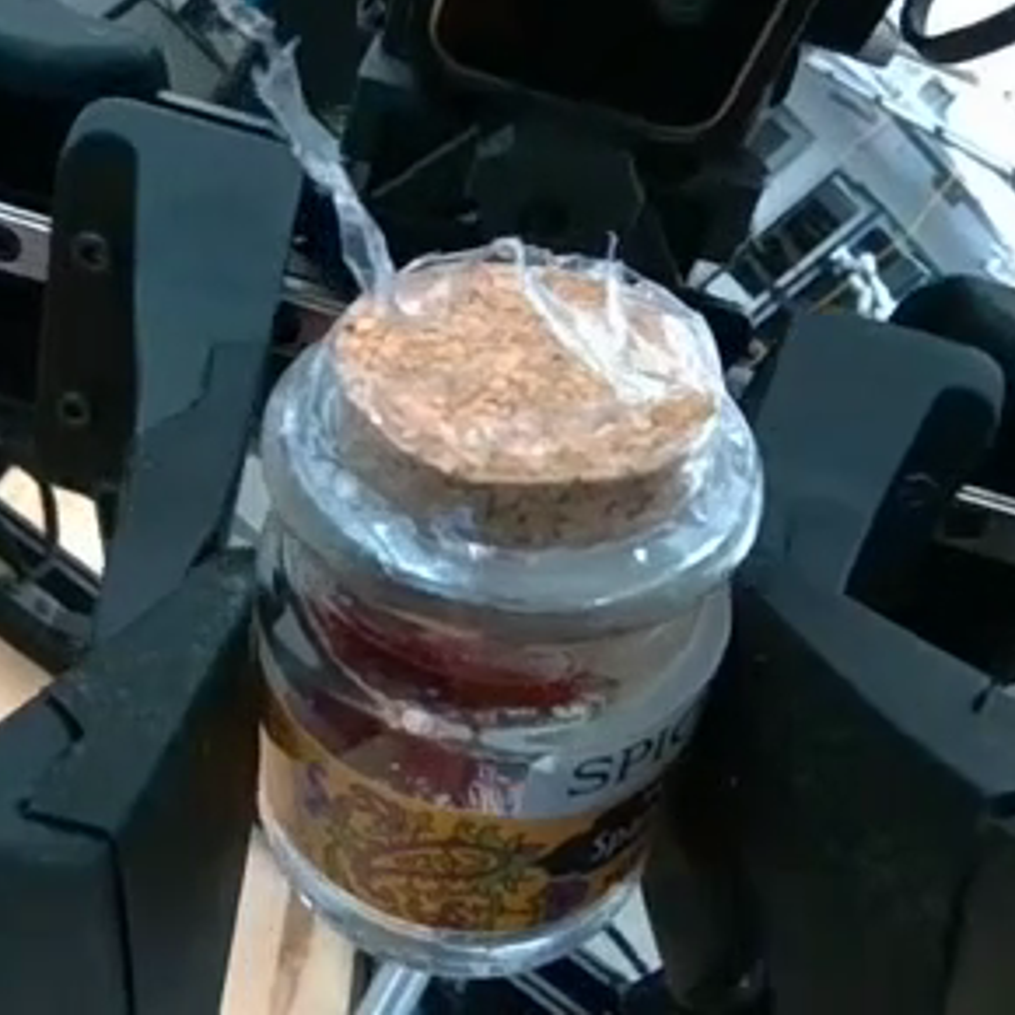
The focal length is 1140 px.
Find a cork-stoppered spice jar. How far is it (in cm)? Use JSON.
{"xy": [509, 439], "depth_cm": 7.8}
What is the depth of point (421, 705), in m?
0.083
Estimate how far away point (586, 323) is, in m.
0.088
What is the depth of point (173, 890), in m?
0.071
